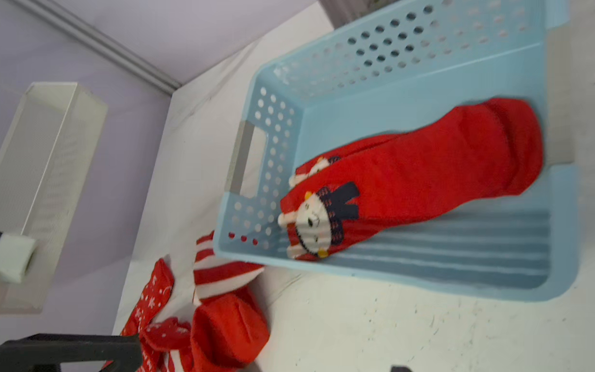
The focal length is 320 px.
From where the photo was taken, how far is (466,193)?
25.9 cm

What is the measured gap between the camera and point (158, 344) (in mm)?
398

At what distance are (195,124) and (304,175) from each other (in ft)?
1.188

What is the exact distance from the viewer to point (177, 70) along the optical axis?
770 mm

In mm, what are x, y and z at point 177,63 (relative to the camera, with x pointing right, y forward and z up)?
(-261, 746, 250)

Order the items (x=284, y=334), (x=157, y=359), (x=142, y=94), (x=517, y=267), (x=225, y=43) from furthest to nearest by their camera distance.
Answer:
(x=142, y=94), (x=225, y=43), (x=157, y=359), (x=284, y=334), (x=517, y=267)

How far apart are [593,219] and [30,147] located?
2.531 feet

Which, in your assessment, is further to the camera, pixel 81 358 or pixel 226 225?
pixel 226 225

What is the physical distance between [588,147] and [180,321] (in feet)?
1.696

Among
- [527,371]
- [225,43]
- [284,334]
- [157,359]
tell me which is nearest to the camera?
[527,371]

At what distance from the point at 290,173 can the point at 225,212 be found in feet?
0.345

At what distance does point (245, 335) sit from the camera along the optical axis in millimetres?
353

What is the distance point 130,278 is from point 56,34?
467mm

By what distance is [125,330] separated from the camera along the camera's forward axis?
22.72 inches

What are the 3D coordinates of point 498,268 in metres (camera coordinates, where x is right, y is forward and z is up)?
(0.153, 0.234, -0.058)

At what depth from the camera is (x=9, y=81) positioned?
61.0 cm

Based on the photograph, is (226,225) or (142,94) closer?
(226,225)

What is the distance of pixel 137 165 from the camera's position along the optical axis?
0.733 m

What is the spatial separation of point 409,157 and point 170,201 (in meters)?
0.492

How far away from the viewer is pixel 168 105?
80.8 cm

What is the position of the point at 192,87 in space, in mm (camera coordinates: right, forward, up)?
(-226, 735, 199)

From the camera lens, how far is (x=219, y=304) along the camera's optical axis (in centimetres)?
36.4

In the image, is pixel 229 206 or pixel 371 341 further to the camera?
pixel 229 206
